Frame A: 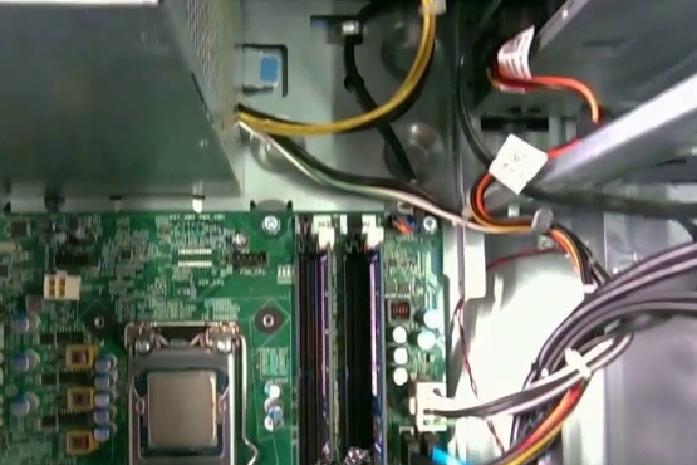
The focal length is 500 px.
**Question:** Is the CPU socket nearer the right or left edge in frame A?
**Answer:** left

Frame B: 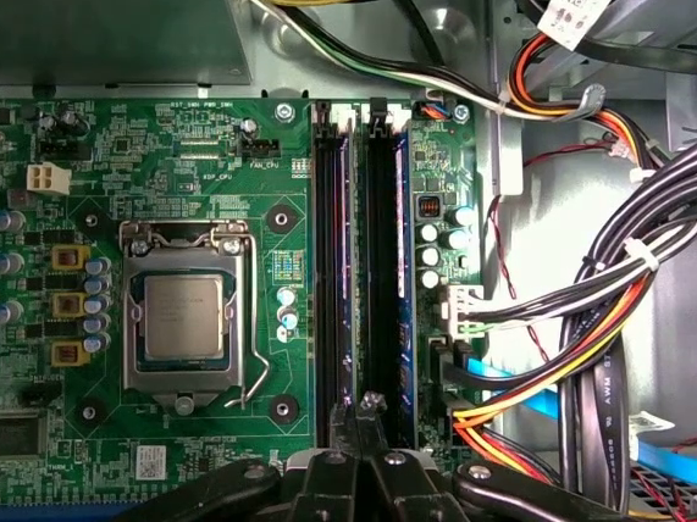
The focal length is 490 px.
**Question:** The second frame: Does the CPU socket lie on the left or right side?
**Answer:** left

